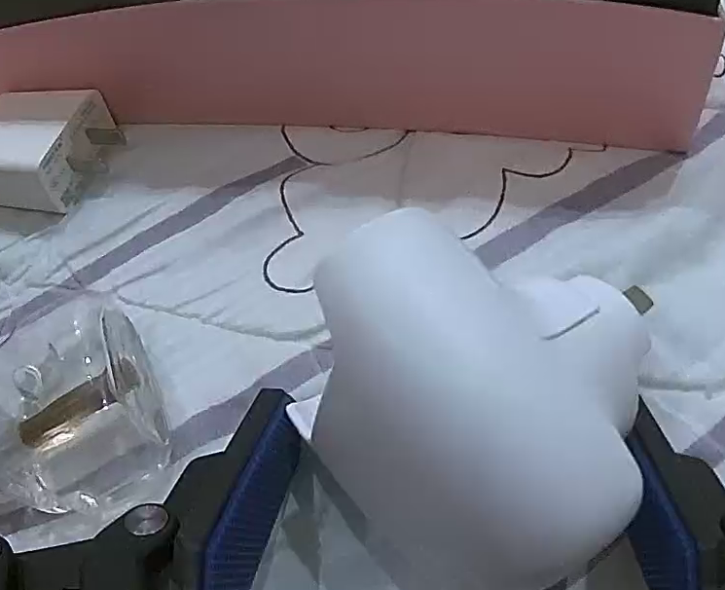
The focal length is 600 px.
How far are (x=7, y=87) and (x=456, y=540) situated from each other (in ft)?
0.69

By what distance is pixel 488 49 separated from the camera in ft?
0.45

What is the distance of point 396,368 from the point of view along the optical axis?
75 mm

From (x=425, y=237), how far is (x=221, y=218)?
9.2 centimetres

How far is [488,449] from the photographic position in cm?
7.2

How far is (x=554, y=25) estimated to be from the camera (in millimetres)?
125

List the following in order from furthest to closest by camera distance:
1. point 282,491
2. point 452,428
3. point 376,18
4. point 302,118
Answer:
1. point 302,118
2. point 376,18
3. point 282,491
4. point 452,428

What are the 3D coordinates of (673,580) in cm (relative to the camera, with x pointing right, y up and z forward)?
(4.1, -4.0, 6.7)

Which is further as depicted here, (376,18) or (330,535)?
(376,18)

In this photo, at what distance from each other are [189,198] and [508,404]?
122mm

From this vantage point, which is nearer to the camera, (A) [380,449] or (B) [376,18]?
(A) [380,449]

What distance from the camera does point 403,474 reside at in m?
0.08

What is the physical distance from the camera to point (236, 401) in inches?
5.14

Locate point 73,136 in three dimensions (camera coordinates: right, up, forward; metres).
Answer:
(-0.094, 0.048, 0.173)

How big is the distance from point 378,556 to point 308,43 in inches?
4.85

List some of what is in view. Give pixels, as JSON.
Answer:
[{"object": "clear glass jar", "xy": [68, 403]}]

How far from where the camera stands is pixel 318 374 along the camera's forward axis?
0.430 ft

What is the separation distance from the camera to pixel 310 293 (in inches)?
5.60
